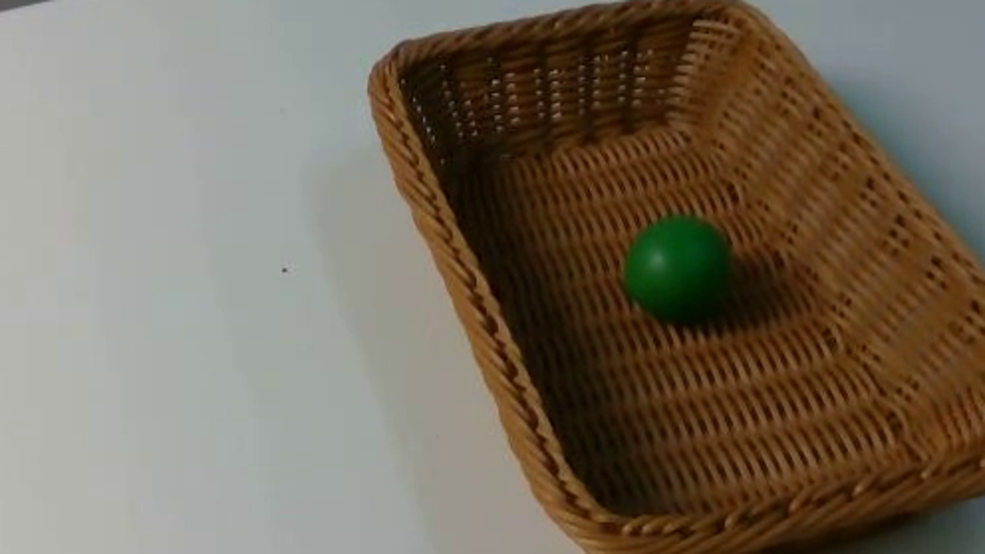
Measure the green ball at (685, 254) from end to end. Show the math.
Real size ≈ 4.4 cm
Endpoints: (655, 316), (703, 220)
Size in the image = √((703 - 655)² + (316 - 220)²) = 107 px
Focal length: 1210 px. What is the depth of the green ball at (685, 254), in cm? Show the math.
Distance = focal length · real size / size in the image = 1210 · 4.4 / 107 = 49.8 cm
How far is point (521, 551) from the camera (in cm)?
46.2
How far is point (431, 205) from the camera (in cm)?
50.3
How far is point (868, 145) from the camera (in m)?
0.514
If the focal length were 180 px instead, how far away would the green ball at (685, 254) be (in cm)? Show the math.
Distance = focal length · real size / size in the image = 180 · 4.4 / 107 = 7.4 cm
